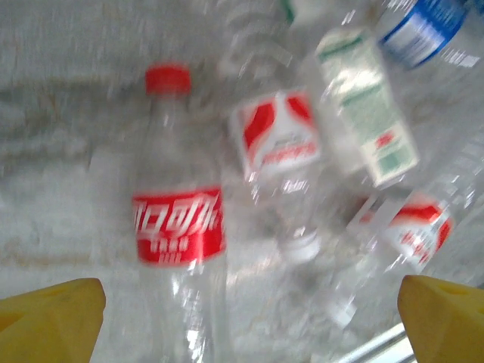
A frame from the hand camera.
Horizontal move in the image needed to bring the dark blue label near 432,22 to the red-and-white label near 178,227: left.
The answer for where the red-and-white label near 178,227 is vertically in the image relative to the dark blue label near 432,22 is down.
